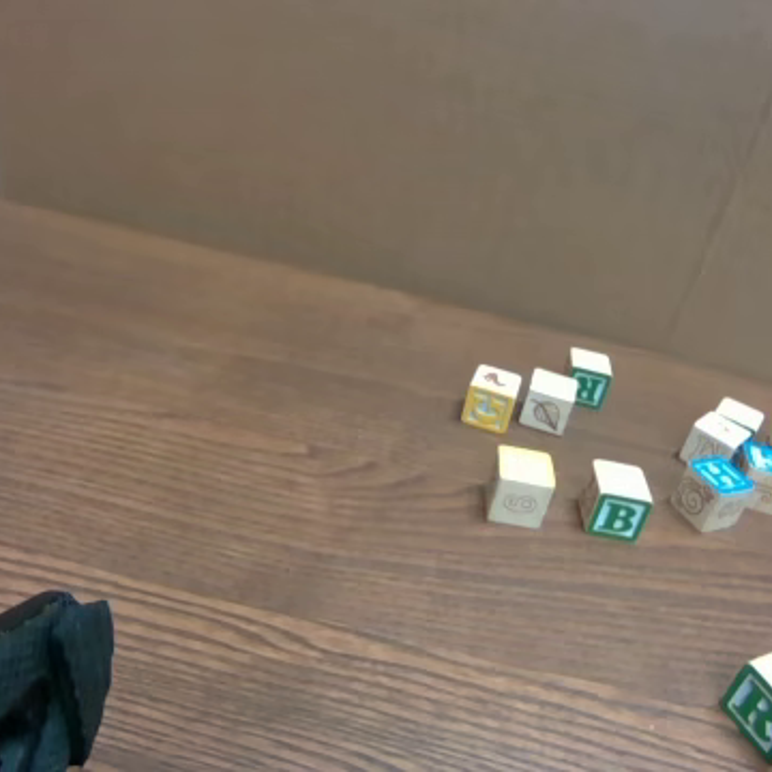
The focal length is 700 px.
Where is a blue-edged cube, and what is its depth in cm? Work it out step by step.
Location: (715, 490)
Edges: (695, 525), (730, 461)
Apparent size = sqrt((730 - 695)^2 + (525 - 461)^2) = 73 px
True size: about 4.5 cm
Depth = focal length * true size / apparent size = 700 * 4.5 / 73 = 43.2 cm
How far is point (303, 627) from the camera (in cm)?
29.9
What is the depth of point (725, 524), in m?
0.42
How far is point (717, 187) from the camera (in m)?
0.57
